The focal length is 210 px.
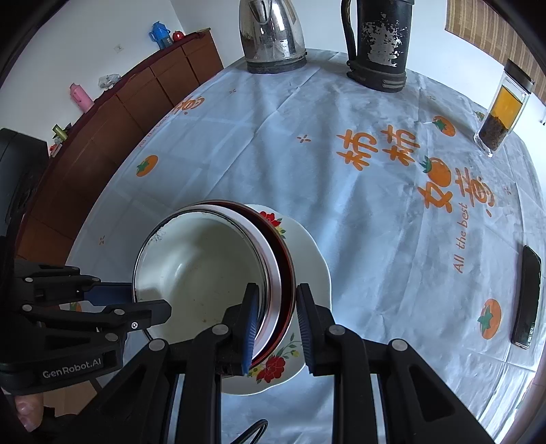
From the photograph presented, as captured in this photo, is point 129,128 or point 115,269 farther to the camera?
point 129,128

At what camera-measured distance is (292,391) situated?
0.166 m

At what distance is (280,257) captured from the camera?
0.417 feet

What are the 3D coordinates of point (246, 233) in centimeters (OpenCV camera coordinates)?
(-1.7, -0.1, 12.6)

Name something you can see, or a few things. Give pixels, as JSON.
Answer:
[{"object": "dark flask", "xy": [378, 41]}, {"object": "steel kettle", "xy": [269, 37]}, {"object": "glass tea jar", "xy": [501, 112]}, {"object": "phone", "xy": [527, 297]}]

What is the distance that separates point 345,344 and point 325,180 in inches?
8.41

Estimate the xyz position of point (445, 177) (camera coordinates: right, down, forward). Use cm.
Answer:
(25.0, -8.4, 22.3)

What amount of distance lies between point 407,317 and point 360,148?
227 millimetres

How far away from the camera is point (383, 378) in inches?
2.39

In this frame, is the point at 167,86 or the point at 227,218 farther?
the point at 167,86

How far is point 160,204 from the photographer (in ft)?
0.938

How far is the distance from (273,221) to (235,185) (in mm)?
107

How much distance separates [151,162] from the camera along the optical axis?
13.20 inches

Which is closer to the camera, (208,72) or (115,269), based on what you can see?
(115,269)

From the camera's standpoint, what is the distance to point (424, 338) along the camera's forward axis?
0.526 feet

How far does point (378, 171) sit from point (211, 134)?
280 mm

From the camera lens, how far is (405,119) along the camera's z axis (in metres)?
0.277

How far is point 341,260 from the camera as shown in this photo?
0.210m
